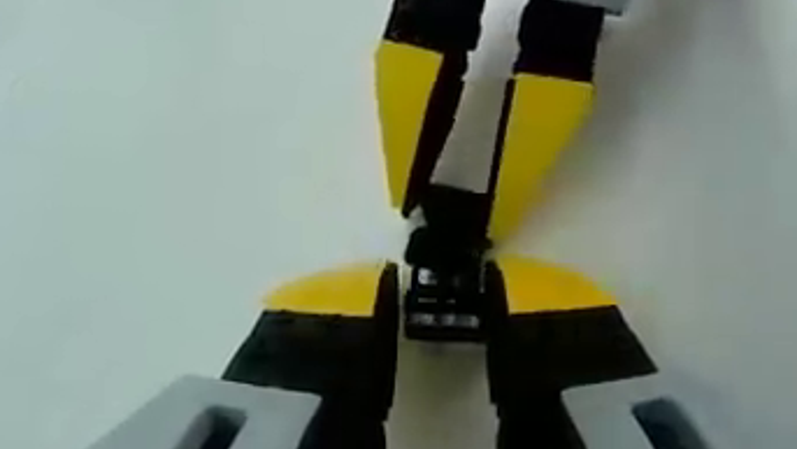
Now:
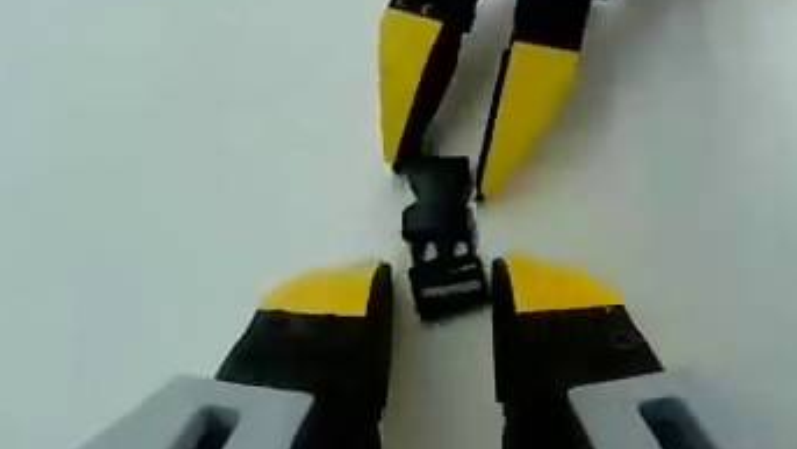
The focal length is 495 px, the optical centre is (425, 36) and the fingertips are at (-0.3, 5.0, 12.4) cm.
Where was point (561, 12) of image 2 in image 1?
[569, 34]
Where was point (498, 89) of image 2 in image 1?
[502, 129]
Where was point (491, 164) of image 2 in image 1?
[498, 205]
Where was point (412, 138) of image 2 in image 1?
[418, 183]
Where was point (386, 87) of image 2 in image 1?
[388, 135]
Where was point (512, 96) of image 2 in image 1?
[516, 136]
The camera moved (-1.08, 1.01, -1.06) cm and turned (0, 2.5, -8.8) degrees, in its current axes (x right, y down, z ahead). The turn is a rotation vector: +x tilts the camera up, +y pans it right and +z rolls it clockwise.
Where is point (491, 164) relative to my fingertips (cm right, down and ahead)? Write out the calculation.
Match in image 1: (498, 205)
Lens distortion: too large to triangulate
Estimated depth ≈ 13.6 cm
Right of the camera = (x - centre x) · depth / focal length = (491 - 425) · 13.6 / 495 = 1.8 cm
Down from the camera = (y - centre y) · depth / focal length = (164 - 36) · 13.6 / 495 = 3.5 cm
Offset = (right, down, depth) - fingertips = (1.8, 3.5, 13.6) - (-0.3, 5.0, 12.4) = (2.1, -1.5, 1.2) cm
Would the fingertips close on that exact spot? maybe
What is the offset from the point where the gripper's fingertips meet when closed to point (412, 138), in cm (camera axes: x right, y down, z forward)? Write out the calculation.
Match in image 1: (418, 183)
Lens distortion: small
With the camera's turn undone = (418, 183) rotated by (0, -2.5, 8.8) degrees = (374, 179)
Parallax in y = 179 - 138 = 41 px
Pixels from centre = 179 - 36 = 143 px
Depth = (focal length · move down - pixels from centre · move ahead) / parallax = (495 · 1.01 - 143 · (-1.06)) / 41 = (499.95 - (-151.58)) / 41 = 651.53 / 41 = 15.9 cm
Right of the camera = (x - centre x) · depth / focal length = (412 - 425) · 15.9 / 495 = -0.4 cm
Down from the camera = (y - centre y) · depth / focal length = (138 - 36) · 15.9 / 495 = 3.3 cm
Offset = (right, down, depth) - fingertips = (-0.4, 3.3, 15.9) - (-0.3, 5.0, 12.4) = (-0.1, -1.7, 3.5) cm
Would the fingertips close on that exact spot? no
